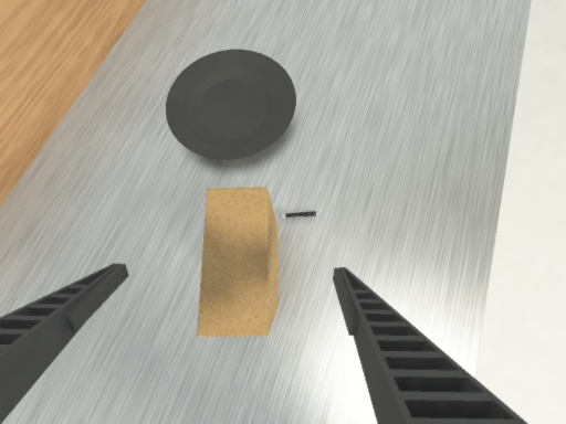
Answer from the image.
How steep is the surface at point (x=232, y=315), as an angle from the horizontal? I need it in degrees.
0 deg
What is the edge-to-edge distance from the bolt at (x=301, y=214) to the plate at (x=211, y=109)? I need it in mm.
66 millimetres
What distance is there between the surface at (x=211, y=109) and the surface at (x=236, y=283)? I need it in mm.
229 millimetres
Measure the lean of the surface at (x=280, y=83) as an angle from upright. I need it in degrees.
75 deg
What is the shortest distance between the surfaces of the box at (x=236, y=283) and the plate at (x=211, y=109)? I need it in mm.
69 millimetres
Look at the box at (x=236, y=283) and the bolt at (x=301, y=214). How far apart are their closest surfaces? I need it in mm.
5 millimetres
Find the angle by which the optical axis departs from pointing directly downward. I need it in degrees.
15 deg
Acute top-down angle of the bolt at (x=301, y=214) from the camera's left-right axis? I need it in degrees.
3 deg
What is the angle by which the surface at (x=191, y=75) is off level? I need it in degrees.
15 deg
